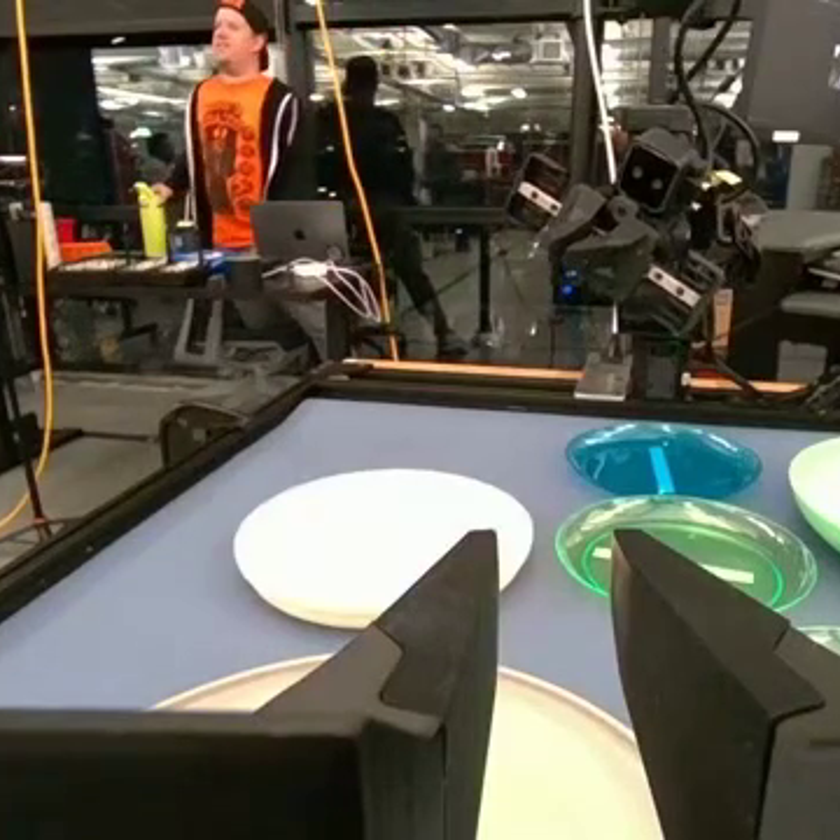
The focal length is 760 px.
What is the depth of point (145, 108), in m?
2.998
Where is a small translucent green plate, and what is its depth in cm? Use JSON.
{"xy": [719, 535], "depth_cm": 50.4}
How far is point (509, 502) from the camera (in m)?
0.519
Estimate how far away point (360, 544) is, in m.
0.489
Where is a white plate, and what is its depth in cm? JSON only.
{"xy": [341, 540], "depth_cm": 49.5}
